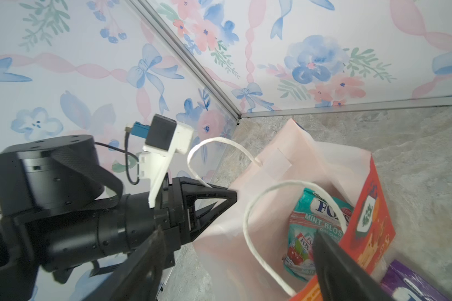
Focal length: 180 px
Query: To push the teal packet at (313, 216) toward the purple packet at (402, 284), which side of the teal packet at (313, 216) does my hand go on, left or right, from the camera's view?
Result: left
Query: Which of the purple packet at (402, 284) or the teal packet at (313, 216) has the larger y coordinate if y increases downward in the image?
Result: the purple packet
Query: Reading the image from right to left, which do you come to first, the teal packet at (313, 216) or the purple packet at (402, 284)?
Result: the purple packet
